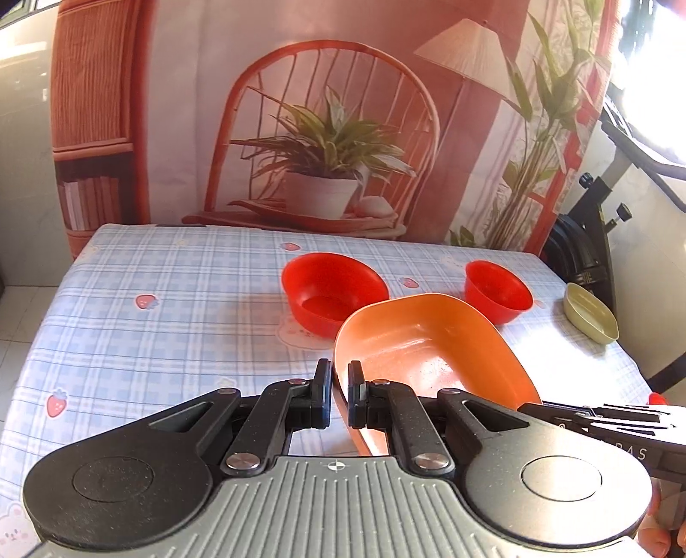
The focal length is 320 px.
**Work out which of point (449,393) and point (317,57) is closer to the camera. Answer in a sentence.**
The closer one is point (449,393).

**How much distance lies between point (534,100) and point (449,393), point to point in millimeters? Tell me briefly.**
Roughly 672 mm in a straight line.

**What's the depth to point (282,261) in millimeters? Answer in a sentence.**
That's 402 mm.

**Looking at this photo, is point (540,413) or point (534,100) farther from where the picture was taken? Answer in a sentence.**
The farther one is point (534,100).

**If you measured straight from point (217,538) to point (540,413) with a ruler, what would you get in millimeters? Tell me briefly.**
Close to 192 mm.

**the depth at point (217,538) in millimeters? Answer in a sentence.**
It's 37 mm away.

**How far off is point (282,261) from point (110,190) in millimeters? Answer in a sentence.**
I get 328 mm.

